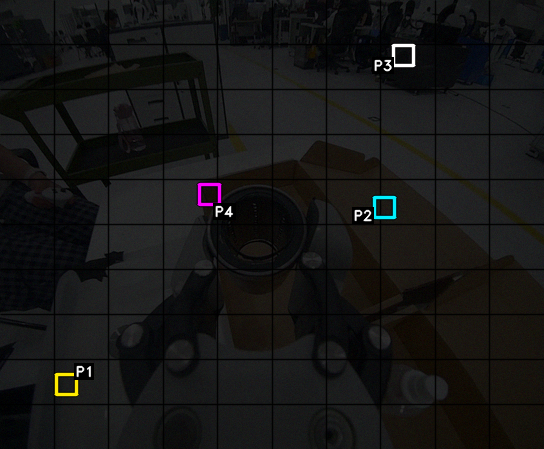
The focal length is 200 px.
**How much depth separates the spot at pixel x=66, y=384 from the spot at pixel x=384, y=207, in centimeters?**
approximately 17.2 centimetres

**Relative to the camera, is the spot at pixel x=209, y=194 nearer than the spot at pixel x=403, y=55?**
yes

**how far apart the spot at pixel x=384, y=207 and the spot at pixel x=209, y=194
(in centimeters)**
approximately 37.0 centimetres

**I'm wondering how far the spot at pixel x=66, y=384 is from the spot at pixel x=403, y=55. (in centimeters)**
approximately 425.9 centimetres

